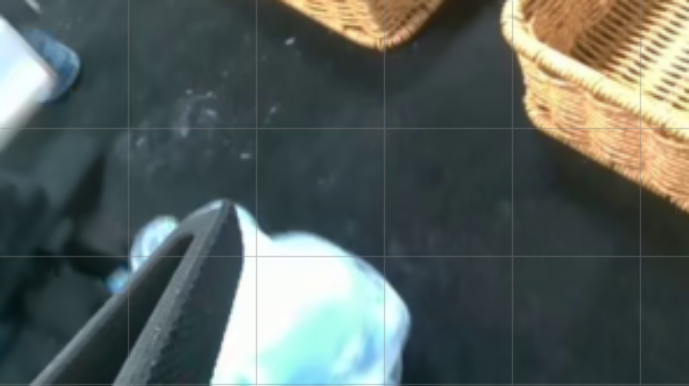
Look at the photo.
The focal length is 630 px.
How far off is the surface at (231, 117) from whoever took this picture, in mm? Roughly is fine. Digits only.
446
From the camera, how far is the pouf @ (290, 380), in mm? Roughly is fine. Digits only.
244
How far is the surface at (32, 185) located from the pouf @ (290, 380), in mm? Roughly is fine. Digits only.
124
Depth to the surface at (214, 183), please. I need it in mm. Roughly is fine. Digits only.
423
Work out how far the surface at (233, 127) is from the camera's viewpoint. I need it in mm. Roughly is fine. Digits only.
440
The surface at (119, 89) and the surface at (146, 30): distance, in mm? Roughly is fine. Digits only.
57
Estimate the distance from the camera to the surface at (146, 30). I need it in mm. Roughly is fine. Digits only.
532
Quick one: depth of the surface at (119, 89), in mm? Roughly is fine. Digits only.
509
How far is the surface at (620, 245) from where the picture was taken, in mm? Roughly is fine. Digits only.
292
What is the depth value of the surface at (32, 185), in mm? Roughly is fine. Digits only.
258
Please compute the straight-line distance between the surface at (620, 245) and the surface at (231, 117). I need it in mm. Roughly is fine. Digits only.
269
